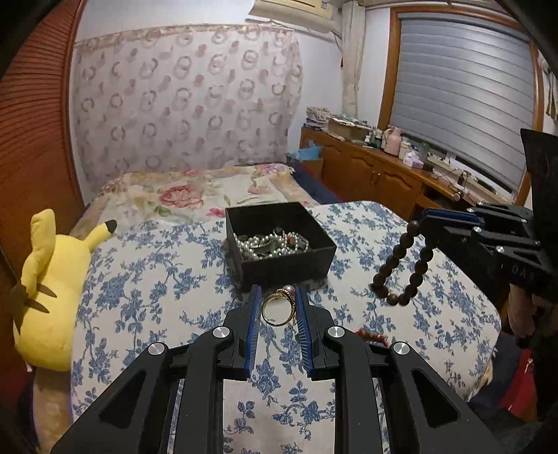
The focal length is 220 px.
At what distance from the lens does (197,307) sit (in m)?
0.243

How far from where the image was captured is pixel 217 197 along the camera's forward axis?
1.091 meters

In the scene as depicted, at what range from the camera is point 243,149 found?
2.071 meters

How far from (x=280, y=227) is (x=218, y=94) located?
1918mm

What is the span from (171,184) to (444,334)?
139.6 cm

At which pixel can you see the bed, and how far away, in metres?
[146,297], 0.240 metres

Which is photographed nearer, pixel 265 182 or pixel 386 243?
pixel 386 243

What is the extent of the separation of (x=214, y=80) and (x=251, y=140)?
759 mm

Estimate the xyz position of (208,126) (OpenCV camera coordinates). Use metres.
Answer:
(-0.679, -1.060, 1.788)

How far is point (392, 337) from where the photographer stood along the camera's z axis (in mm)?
230

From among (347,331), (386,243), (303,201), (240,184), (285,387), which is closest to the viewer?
(347,331)

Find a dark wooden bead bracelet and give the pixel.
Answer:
(405, 265)

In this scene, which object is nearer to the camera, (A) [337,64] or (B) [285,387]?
(B) [285,387]

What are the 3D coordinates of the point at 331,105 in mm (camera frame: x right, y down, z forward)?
(617, -1554, 2137)

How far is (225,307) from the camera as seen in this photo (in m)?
0.250

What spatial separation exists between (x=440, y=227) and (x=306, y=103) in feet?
7.981

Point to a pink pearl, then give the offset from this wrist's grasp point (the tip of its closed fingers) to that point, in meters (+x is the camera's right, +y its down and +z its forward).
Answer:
[279,307], offset (0.001, 0.053, 0.129)

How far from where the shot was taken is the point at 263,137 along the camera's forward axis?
2.069 m

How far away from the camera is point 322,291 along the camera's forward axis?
288 millimetres

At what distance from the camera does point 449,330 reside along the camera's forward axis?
231 mm
